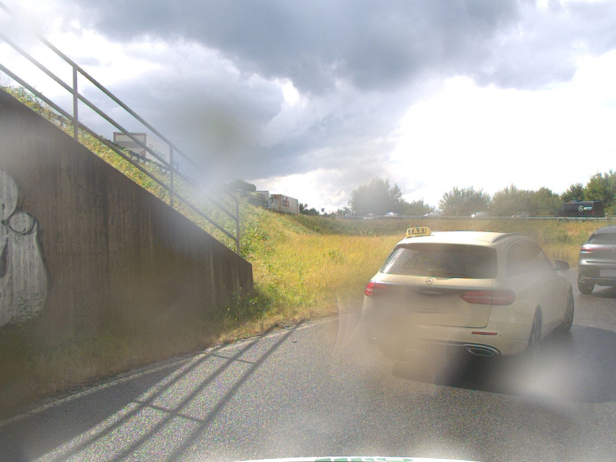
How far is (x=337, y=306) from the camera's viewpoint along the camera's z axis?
486 inches

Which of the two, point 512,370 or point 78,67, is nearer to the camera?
point 512,370

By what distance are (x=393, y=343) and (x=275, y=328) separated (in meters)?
3.26

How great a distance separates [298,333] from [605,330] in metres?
4.67

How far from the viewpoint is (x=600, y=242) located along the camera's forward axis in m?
13.1

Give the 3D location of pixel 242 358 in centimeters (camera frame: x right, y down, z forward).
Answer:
(-77, 142, 733)

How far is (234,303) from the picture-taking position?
11.2 meters

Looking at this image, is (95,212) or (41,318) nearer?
(41,318)

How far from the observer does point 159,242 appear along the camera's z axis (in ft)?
35.1

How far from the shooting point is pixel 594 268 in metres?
13.4

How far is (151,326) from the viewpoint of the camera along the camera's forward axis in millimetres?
10303

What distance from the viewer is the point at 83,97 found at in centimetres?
963

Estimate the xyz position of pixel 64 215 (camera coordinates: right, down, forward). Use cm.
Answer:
(-345, -21, 895)

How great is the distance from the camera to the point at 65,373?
251 inches

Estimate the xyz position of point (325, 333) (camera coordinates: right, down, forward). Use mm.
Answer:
(247, 1418, 8985)

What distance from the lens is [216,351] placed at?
780cm

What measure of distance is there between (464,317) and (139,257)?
19.6ft

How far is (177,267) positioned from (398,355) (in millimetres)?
5546

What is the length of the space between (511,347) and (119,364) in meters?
4.11

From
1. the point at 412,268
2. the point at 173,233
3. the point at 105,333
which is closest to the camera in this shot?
the point at 412,268

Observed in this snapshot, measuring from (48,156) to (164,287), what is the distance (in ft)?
9.76

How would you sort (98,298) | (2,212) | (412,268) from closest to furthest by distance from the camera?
1. (412,268)
2. (2,212)
3. (98,298)

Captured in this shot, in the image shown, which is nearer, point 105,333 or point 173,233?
point 105,333
